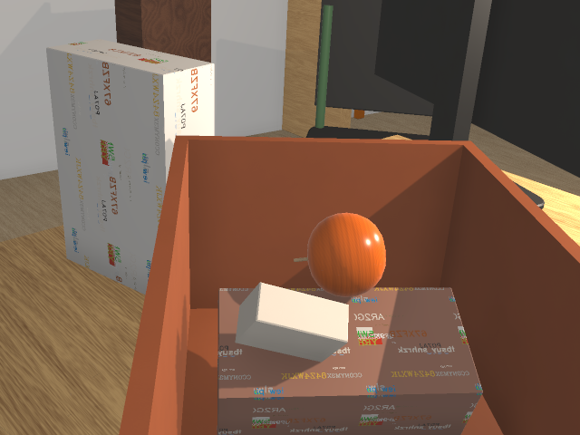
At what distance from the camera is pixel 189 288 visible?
629 millimetres

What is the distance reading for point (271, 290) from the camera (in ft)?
1.381

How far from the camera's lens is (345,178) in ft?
1.958

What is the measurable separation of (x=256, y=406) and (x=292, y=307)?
0.074 meters

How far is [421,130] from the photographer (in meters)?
3.653

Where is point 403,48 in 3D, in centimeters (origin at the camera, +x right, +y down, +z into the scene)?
(17.4, -25.9, 104.1)

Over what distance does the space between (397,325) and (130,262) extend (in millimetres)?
292

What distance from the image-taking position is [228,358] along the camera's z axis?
45.2cm

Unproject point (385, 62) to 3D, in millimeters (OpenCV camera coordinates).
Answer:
(155, -250, 1097)

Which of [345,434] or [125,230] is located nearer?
[345,434]

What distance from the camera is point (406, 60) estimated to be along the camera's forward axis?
1037 millimetres

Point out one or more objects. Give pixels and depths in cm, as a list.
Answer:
- box (359, 383): 44.6 cm

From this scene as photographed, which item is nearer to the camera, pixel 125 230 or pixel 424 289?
pixel 424 289

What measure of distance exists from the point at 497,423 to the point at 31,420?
34.9 cm

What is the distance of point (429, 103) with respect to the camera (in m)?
2.005

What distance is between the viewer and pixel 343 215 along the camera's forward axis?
479 mm

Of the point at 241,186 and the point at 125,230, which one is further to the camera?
the point at 125,230

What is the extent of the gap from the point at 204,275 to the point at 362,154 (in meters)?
0.181
